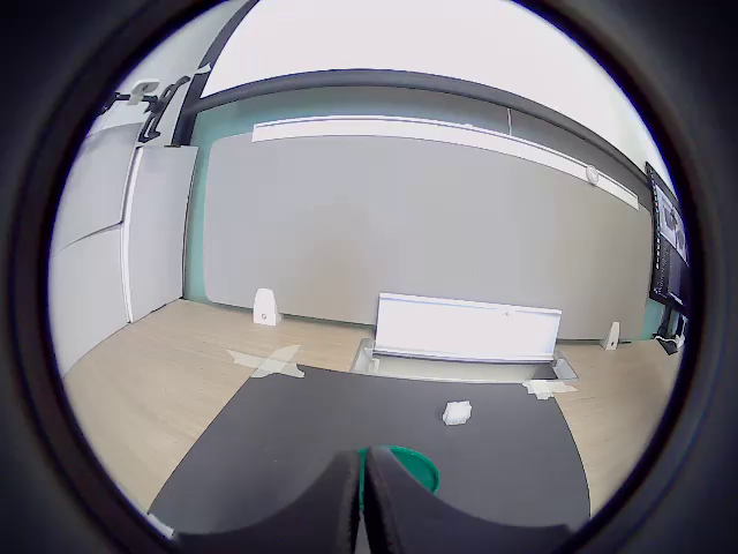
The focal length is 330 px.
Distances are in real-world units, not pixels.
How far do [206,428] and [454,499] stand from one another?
242mm

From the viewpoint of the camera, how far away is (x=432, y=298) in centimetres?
49.2

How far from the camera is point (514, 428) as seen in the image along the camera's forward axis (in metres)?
0.285

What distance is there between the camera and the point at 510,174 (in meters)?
0.426

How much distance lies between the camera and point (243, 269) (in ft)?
1.726

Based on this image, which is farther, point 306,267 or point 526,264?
point 306,267

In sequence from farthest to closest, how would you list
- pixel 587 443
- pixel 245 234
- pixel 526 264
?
pixel 245 234
pixel 526 264
pixel 587 443

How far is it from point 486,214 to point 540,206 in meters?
0.100

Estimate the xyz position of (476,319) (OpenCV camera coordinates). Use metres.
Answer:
(0.159, 0.050, 0.478)

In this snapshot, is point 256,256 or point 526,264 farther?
point 256,256

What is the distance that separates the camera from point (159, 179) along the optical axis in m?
0.432

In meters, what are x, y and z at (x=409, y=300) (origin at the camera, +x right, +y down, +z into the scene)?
(0.055, 0.021, 0.488)

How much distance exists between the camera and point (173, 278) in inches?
22.08

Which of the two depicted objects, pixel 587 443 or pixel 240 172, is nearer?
pixel 587 443

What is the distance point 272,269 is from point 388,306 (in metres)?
0.196

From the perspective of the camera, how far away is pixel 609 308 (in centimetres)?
45.1

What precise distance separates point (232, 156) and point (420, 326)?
16.84 inches

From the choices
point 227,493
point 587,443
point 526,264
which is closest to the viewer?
point 227,493

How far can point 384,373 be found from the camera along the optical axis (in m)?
0.466

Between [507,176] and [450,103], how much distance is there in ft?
0.608

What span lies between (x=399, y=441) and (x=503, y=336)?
10.90 inches

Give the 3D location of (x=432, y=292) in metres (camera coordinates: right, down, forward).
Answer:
(0.091, 0.010, 0.493)

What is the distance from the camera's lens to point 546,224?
43.7 centimetres
